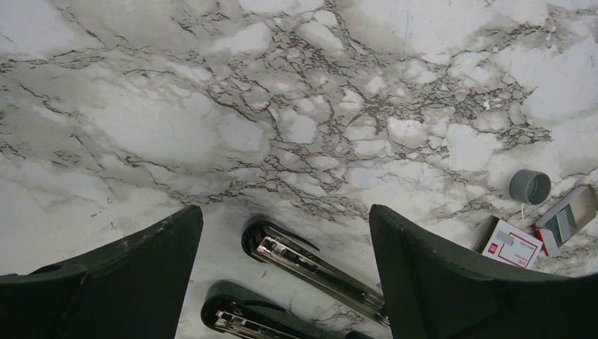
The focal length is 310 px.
Depth estimate for the surface at (62, 147), please. [mm]
190 millimeters
How far does the surface at (77, 26) lie from the point of view of this shot? [mm]
181 millimeters
What distance separates the surface at (227, 118) from the camera? [mm]
213 millimeters
